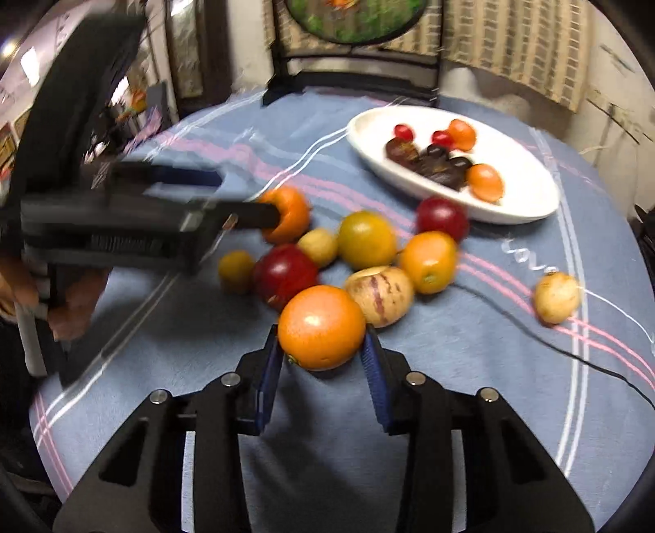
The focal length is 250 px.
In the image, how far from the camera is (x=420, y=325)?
0.139 m

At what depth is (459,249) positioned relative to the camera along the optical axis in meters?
0.174

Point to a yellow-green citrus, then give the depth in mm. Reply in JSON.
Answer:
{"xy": [367, 240], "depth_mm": 147}

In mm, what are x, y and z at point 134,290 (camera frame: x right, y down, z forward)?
(-158, 19, 166)

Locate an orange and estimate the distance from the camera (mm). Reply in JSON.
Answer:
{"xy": [321, 328], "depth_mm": 100}

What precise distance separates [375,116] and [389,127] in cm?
2.4

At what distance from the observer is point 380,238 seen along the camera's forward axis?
0.147 metres

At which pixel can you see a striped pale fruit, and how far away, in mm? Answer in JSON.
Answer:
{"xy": [381, 295], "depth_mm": 120}

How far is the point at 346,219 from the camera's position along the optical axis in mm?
156

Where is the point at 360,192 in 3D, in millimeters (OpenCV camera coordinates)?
(33, -68, 219)

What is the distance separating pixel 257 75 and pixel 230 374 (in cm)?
165.1

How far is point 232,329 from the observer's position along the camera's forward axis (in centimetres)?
14.5

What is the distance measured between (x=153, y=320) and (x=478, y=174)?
0.959ft

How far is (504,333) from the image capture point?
0.129 metres

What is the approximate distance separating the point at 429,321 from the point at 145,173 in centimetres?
21.2

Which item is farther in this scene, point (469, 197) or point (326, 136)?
point (326, 136)

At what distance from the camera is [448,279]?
0.131m

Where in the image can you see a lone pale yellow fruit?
[557,297]

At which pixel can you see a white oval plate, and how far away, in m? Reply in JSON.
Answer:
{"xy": [528, 185], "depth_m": 0.211}

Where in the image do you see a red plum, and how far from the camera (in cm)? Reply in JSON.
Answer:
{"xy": [285, 275], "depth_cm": 13.1}

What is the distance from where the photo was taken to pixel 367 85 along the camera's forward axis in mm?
392

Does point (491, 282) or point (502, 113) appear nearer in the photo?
point (491, 282)

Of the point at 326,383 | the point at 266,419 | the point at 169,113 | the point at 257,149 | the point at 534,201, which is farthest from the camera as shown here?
the point at 169,113
